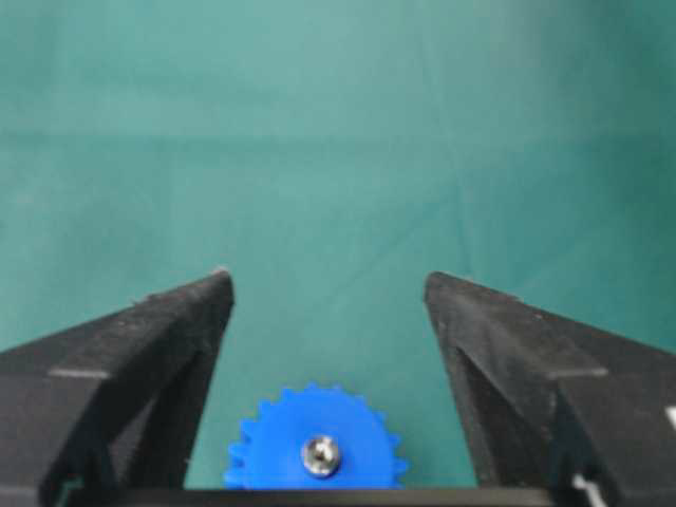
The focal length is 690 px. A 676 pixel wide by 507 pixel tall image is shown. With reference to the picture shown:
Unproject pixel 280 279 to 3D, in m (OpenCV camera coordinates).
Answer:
(-0.024, 0.007, 0.310)

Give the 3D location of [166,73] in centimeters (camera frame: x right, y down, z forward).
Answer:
(-8.8, -10.0, 36.0)

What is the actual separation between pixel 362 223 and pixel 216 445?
124mm

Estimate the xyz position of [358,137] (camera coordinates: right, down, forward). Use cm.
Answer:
(1.3, -6.5, 35.6)

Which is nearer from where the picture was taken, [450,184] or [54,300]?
[54,300]

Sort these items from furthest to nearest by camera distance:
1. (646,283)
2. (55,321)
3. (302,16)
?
(302,16)
(646,283)
(55,321)

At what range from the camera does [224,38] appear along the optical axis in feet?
1.242

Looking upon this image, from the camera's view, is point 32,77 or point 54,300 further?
point 32,77

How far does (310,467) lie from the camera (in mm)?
226

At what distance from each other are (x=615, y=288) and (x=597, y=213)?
0.043 m

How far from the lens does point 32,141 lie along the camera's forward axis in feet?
1.079

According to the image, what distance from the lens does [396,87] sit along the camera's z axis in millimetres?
377

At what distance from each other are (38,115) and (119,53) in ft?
0.186

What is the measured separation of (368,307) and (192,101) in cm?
14.3

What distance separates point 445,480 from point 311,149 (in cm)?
17.1

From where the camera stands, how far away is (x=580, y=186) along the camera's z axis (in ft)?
1.180

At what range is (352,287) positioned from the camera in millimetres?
313

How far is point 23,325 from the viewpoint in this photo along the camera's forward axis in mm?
284

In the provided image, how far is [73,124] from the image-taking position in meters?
0.337

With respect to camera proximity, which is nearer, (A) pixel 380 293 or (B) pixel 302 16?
(A) pixel 380 293

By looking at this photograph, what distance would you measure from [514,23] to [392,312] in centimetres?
21.5

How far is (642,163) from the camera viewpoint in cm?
37.3

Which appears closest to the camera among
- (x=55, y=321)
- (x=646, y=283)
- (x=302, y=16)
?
(x=55, y=321)
